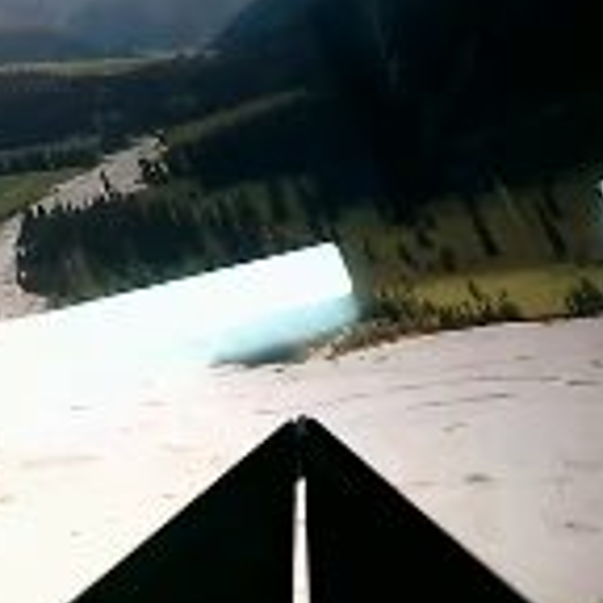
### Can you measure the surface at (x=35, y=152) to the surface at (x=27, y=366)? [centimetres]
15.1 cm

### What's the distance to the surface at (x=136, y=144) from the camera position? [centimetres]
64.1 cm

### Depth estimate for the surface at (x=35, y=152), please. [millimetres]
618 mm

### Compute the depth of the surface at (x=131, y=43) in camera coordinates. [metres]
0.691 m

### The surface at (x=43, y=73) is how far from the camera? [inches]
25.9 in

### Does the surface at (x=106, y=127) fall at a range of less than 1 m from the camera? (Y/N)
Y

